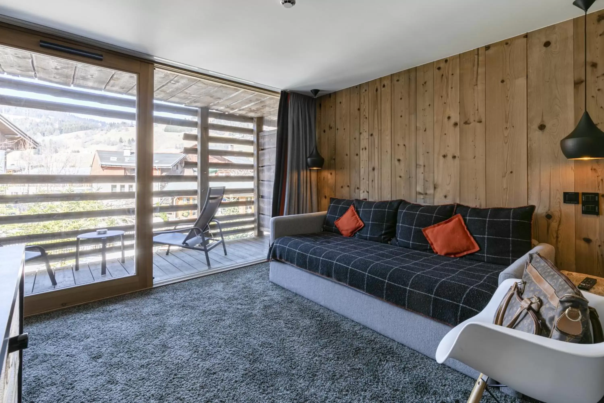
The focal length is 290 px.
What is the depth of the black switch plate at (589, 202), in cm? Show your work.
Edge pixels: (590, 192), (590, 214)
True size parallel to the image plane: about 16.2 cm
Size in pixels = 214 - 192 = 22 px
Depth = focal length * true size / size in pixels = 290 * 16.2 / 22 = 213.5 cm
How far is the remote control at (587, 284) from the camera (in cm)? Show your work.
Edge pixels: (581, 289), (593, 278)
True size parallel to the image plane: about 9.8 cm
Size in pixels = sqrt((593 - 581)^2 + (289 - 278)^2) = 16 px
Depth = focal length * true size / size in pixels = 290 * 9.8 / 16 = 177.6 cm
